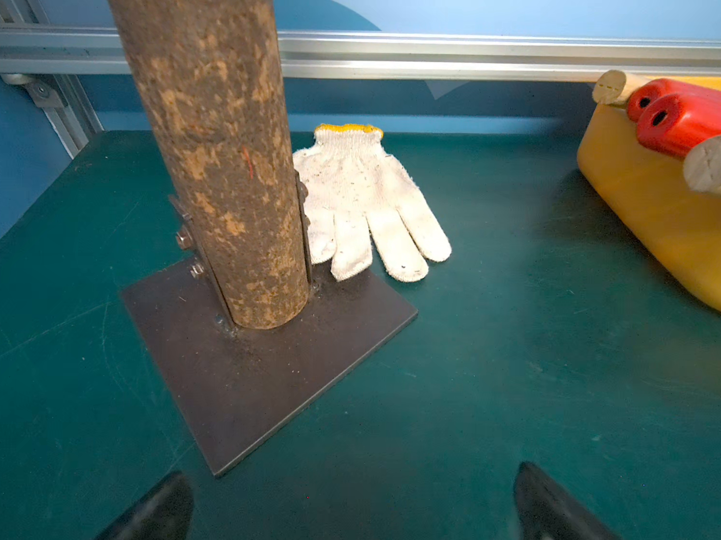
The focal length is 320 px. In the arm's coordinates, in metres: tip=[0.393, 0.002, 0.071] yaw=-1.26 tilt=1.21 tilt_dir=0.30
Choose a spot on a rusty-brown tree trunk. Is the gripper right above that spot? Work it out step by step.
Rusty-brown tree trunk: pixel (196, 24)
Going straight down, the gripper lands at: (343, 514)
Gap right in the picture ≈ -0.047 m
Gap up in the picture ≈ 0.086 m
Picture right, in the arm's axes = (cos(yaw), sin(yaw)) = (cos(-1.26), sin(-1.26)) = (0.306, -0.952)
Picture up, in the arm's axes = (-sin(yaw), cos(yaw)) = (0.952, 0.306)
Move = gap right × picture right + gap up × picture up = -0.047 × (0.306, -0.952) + 0.086 × (0.952, 0.306) = (0.067, 0.071) m
Target = tip + move = (0.393, 0.002) + (0.067, 0.071) = (0.460, 0.073) m
Distance to move = √(0.067² + 0.071²) = 0.098 m
Lined up (within 0.02 m)? 0.098 ≥ 0.02, so no
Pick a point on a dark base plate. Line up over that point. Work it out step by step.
Dark base plate: pixel (244, 377)
Going straight down, the gripper lands at: (343, 514)
Gap right in the picture ≈ -0.054 m
Gap up in the picture ≈ 0.057 m
Picture right, in the arm's axes = (cos(yaw), sin(yaw)) = (cos(-1.26), sin(-1.26)) = (0.306, -0.952)
Picture up, in the arm's axes = (-sin(yaw), cos(yaw)) = (0.952, 0.306)
Move = gap right × picture right + gap up × picture up = -0.054 × (0.306, -0.952) + 0.057 × (0.952, 0.306) = (0.038, 0.069) m
Target = tip + move = (0.393, 0.002) + (0.038, 0.069) = (0.431, 0.071) m
Distance to move = √(0.038² + 0.069²) = 0.079 m
Lined up to begin with (within 0.02 m)? 0.079 ≥ 0.02, so no
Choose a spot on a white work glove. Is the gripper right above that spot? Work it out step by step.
White work glove: pixel (363, 193)
Going straight down, the gripper lands at: (343, 514)
Gap right in the picture ≈ 0.014 m
Gap up in the picture ≈ 0.217 m
Picture right, in the arm's axes = (cos(yaw), sin(yaw)) = (cos(-1.26), sin(-1.26)) = (0.306, -0.952)
Picture up, in the arm's axes = (-sin(yaw), cos(yaw)) = (0.952, 0.306)
Move = gap right × picture right + gap up × picture up = 0.014 × (0.306, -0.952) + 0.217 × (0.952, 0.306) = (0.211, 0.053) m
Target = tip + move = (0.393, 0.002) + (0.211, 0.053) = (0.604, 0.055) m
Distance to move = √(0.211² + 0.053²) = 0.218 m
Lined up (within 0.02 m)? 0.218 ≥ 0.02, so no
